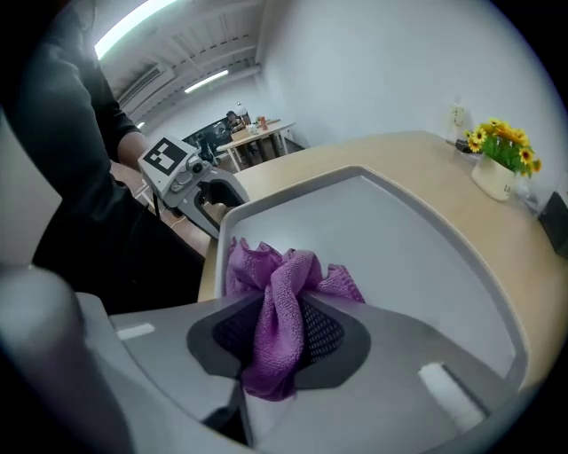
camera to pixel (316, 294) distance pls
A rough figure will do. 89 mm
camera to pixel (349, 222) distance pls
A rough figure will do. 161 mm
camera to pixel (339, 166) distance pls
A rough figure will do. 295 mm
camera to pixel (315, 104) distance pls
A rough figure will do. 1369 mm
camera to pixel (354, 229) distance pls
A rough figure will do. 151 mm
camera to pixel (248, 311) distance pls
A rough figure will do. 77 mm
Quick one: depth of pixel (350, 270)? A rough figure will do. 122 mm
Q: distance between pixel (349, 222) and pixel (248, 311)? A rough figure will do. 148 mm
